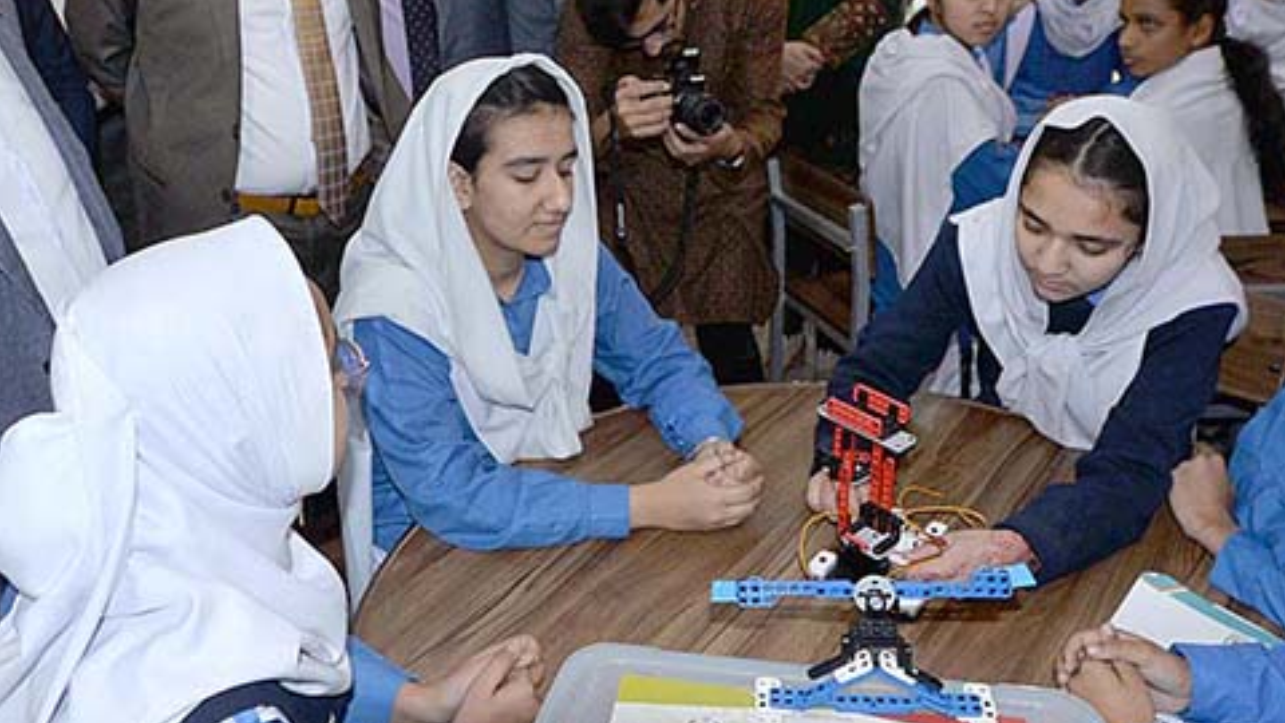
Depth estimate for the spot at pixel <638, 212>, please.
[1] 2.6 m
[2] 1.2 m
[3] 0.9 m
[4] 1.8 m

1

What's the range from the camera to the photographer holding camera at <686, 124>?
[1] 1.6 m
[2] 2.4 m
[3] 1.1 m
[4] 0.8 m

2

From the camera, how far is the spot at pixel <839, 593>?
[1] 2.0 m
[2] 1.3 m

2

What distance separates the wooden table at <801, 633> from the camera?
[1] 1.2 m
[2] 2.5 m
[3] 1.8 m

1

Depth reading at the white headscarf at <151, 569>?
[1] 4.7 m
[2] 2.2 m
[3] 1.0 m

3

